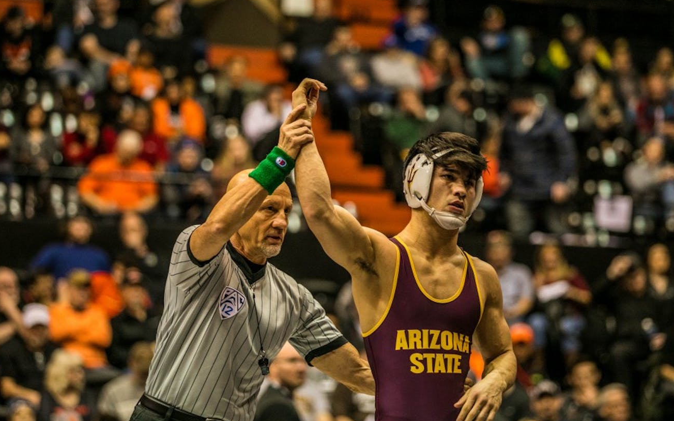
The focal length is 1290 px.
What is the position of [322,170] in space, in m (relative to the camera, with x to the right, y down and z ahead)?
(-0.06, -0.17, 5.45)

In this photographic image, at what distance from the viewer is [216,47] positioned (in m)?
18.4

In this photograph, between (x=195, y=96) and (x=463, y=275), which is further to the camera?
(x=195, y=96)

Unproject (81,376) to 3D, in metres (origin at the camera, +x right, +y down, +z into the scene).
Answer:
(-2.11, 1.37, 10.65)

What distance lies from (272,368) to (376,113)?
7.48 metres

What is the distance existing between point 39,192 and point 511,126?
5735mm

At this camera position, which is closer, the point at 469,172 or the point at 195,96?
the point at 469,172

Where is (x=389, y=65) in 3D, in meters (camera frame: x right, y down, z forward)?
(0.71, -1.93, 17.13)

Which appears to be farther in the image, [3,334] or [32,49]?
[32,49]

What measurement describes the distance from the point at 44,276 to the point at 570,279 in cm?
548

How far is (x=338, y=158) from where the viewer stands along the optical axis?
16341 mm

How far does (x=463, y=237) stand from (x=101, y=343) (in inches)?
176

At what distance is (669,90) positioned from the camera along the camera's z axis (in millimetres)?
18432

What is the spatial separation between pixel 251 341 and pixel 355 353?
716 millimetres

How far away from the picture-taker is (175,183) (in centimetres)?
1377

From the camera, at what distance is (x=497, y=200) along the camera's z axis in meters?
15.0

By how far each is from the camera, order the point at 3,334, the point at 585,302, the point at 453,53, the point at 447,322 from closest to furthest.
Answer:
the point at 447,322, the point at 3,334, the point at 585,302, the point at 453,53

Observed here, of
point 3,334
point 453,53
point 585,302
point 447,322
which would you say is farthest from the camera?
point 453,53

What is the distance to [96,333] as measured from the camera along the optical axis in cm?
1153

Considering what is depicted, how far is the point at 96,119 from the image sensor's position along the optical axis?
14058 mm

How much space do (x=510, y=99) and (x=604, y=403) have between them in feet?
19.3

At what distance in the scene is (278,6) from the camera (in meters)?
18.9

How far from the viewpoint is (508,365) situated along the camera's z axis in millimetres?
5782
